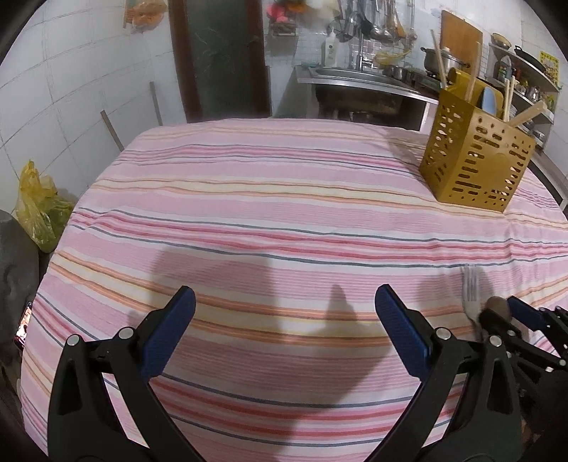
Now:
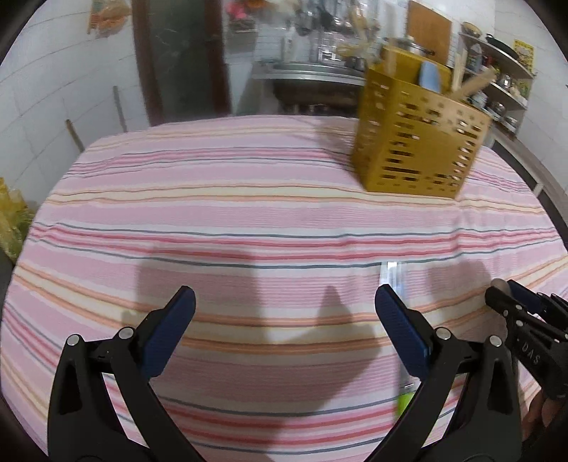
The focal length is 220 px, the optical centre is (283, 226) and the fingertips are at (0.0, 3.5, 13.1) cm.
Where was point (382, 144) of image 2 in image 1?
[456, 161]
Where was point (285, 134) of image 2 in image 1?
[361, 141]
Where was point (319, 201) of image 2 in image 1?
[407, 208]
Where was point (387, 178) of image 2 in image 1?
[457, 191]
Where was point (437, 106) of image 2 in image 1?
[499, 130]
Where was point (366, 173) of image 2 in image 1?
[438, 185]
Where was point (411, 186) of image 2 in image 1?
[473, 199]
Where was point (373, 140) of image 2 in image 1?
[447, 156]
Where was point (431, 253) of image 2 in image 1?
[491, 259]
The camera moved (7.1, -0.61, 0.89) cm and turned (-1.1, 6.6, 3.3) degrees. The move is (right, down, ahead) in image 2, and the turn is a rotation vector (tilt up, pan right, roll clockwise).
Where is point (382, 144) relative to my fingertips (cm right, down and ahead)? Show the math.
Same point in image 1: (456, 161)
Lens distortion: too large to triangulate
Depth ≈ 19.0 cm
Right of the camera ≈ 9.8 cm
Down from the camera ≈ -8.0 cm
Offset = (right, down, depth) − fingertips = (9.8, -8.0, 19.0) − (0.0, 3.5, 13.1) = (9.8, -11.5, 5.9) cm
Would the fingertips close on that exact spot? no
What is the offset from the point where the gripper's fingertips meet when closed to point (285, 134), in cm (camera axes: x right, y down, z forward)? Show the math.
Same point in image 1: (361, 141)
Lens distortion: too large to triangulate
Depth ≈ 30.6 cm
Right of the camera ≈ 0.3 cm
Down from the camera ≈ -13.6 cm
Offset = (right, down, depth) − fingertips = (0.3, -13.6, 30.6) − (0.0, 3.5, 13.1) = (0.3, -17.1, 17.5) cm
Would the fingertips close on that exact spot? no
